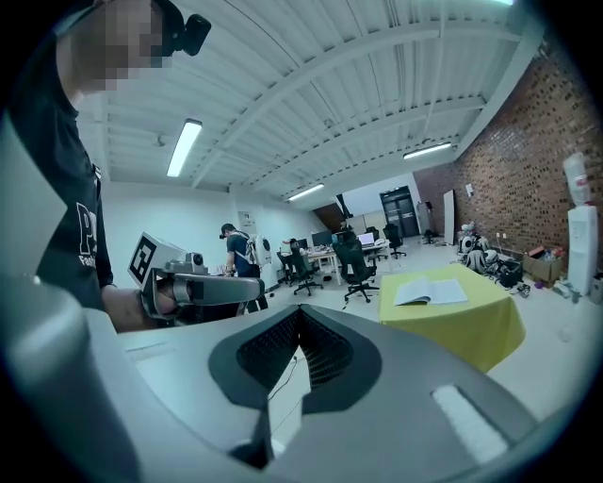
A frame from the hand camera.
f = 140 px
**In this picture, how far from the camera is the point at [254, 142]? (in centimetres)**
Measured from the camera, the point at [254, 142] is 212.4 cm away.

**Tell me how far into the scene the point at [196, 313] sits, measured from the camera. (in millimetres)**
The z-distance from the camera to the point at [196, 313] is 157 mm.

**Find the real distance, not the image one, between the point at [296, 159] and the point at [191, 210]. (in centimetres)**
Measured in 3D, the distance from the point at [296, 159] to the point at [191, 210] is 246.3 cm.

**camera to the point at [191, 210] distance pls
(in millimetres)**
The camera sees the point at [191, 210] at a depth of 2532 mm.

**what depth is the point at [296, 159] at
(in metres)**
The point at [296, 159] appears at a camera distance of 2.851 m.

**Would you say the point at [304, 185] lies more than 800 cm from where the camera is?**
no

